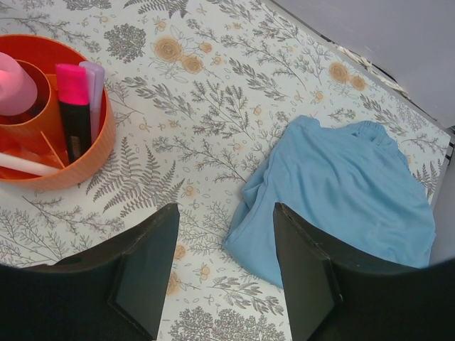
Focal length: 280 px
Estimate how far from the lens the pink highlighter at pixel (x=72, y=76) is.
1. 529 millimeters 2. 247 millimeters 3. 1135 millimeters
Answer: 2
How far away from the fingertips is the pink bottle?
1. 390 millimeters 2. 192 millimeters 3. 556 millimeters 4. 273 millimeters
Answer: 2
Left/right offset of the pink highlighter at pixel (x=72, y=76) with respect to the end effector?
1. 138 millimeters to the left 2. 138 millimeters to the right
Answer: 1
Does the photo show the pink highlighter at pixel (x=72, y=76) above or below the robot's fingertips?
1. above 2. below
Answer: 1
